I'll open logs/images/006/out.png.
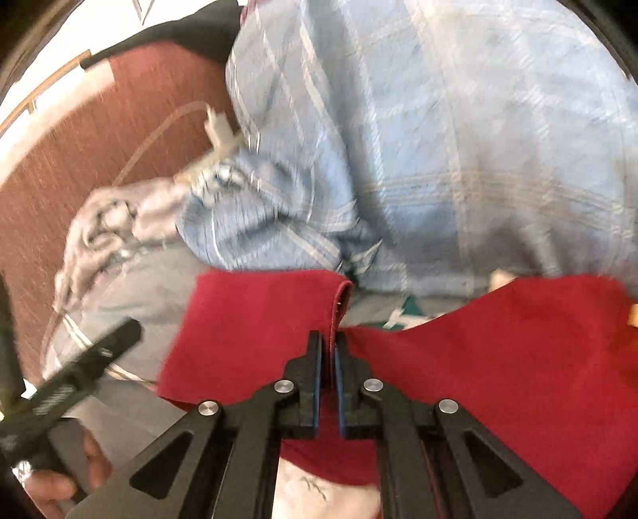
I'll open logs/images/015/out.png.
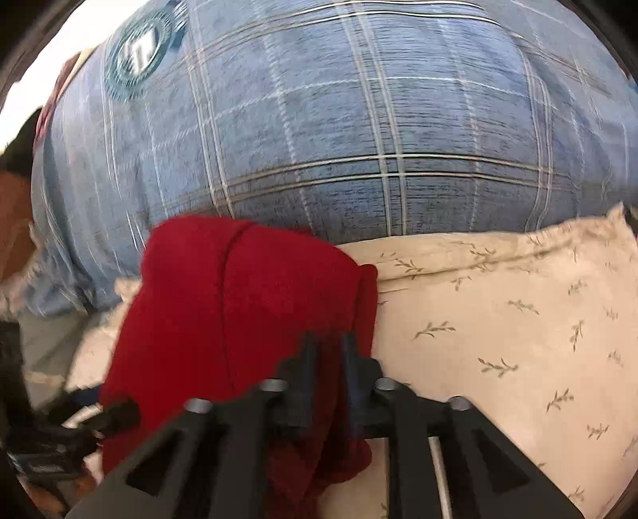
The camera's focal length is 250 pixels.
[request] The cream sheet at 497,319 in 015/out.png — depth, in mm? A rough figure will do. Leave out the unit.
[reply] 125
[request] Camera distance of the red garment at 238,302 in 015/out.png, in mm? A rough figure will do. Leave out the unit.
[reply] 141
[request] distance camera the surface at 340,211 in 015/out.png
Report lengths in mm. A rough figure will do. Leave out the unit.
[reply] 209
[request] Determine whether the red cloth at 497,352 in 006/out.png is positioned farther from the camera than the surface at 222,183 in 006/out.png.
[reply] no
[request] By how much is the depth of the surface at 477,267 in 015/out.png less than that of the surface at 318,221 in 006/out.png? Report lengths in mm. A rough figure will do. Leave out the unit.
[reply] 74
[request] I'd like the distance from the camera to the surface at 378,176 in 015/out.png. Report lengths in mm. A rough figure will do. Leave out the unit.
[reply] 185
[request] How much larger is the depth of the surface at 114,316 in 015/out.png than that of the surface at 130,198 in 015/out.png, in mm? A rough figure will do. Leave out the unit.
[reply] 46
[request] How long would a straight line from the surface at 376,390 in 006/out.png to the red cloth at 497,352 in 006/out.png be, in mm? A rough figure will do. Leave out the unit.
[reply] 105
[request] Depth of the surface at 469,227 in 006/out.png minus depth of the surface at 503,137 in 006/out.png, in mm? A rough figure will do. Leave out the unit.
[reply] 48
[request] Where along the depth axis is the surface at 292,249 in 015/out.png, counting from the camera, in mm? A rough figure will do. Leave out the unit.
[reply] 153
